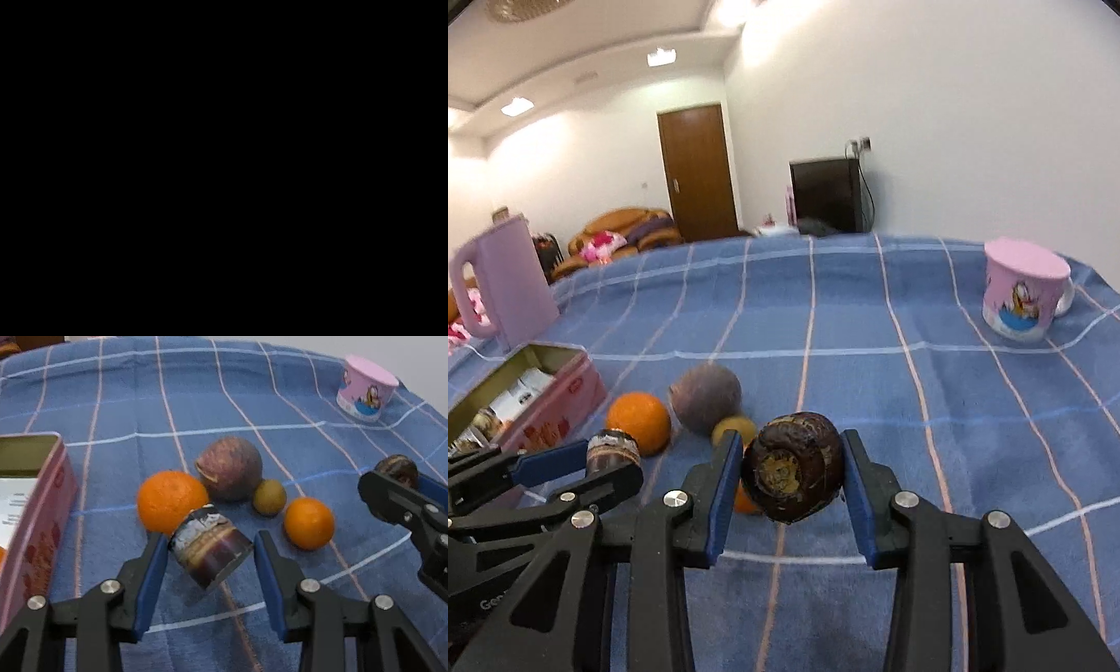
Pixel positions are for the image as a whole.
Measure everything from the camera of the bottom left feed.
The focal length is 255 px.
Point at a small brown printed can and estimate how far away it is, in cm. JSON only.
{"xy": [211, 548], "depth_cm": 10.7}
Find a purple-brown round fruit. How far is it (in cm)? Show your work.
Location: (231, 468)
Edges: (218, 439), (244, 501)
Span in the image = sqrt((244 - 218)^2 + (501 - 439)^2) = 67 px
Real span ≈ 4.9 cm
Depth = focal length * real span / span in the image = 255 * 4.9 / 67 = 18.6 cm
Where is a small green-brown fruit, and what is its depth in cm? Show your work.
Location: (268, 497)
Edges: (263, 515), (278, 480)
Span in the image = sqrt((278 - 263)^2 + (515 - 480)^2) = 38 px
Real span ≈ 2.8 cm
Depth = focal length * real span / span in the image = 255 * 2.8 / 38 = 18.8 cm
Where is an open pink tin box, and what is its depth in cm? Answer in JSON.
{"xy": [47, 522], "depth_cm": 13.1}
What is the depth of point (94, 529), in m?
0.160
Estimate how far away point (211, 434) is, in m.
0.264
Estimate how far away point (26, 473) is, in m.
0.184
